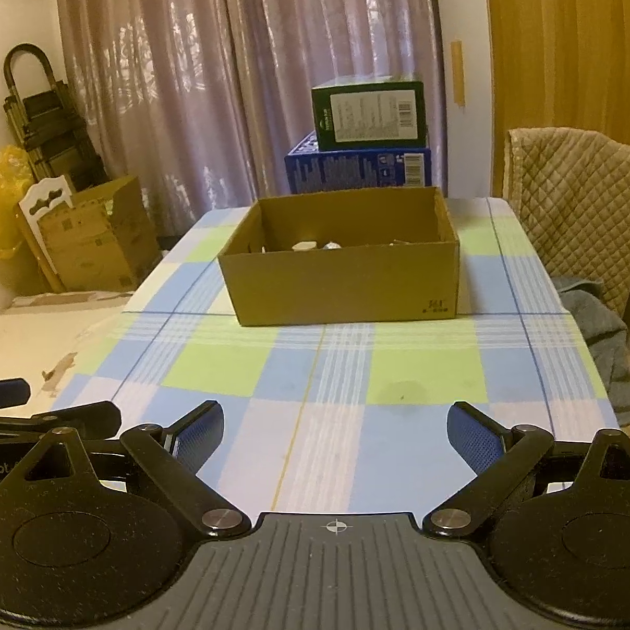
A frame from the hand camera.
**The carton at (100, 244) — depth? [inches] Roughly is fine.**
49 inches

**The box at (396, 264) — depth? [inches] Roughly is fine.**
20 inches

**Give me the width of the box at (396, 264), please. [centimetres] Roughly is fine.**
33 centimetres

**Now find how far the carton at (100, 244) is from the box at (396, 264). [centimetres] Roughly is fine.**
122 centimetres

